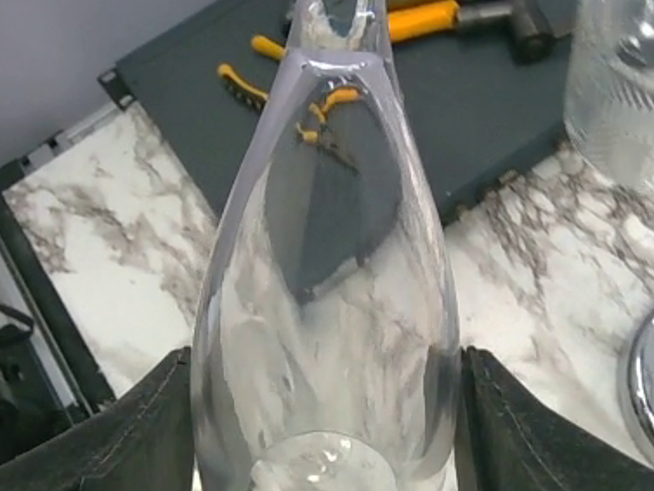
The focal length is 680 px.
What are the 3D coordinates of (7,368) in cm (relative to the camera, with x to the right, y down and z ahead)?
(-23.9, 9.3, 51.8)

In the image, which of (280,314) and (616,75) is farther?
(616,75)

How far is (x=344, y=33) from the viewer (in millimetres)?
123

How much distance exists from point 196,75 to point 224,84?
2.9cm

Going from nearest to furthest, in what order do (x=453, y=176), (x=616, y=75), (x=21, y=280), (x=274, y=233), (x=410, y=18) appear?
(x=274, y=233), (x=616, y=75), (x=453, y=176), (x=410, y=18), (x=21, y=280)

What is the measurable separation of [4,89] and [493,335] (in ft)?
1.54

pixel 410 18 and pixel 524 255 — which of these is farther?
pixel 410 18

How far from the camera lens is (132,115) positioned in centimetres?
62.7

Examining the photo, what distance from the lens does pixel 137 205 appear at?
578mm

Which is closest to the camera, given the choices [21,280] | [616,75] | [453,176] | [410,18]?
[616,75]

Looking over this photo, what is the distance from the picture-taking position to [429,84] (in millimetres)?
517

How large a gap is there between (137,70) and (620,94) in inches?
18.45

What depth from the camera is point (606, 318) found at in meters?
0.45

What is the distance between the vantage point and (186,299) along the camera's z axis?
1.725 ft

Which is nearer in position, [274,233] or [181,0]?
[274,233]

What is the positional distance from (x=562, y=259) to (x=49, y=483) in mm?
443

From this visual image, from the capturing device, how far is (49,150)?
0.65m

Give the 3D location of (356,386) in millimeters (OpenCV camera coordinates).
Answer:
(6, 27, 129)

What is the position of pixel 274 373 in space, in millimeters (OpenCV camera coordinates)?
(-10, 24, 128)

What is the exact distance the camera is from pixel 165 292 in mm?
533

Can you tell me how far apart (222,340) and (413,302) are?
3.7 cm

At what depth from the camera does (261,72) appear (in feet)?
1.82

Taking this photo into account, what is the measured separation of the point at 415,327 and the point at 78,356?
44.8 centimetres
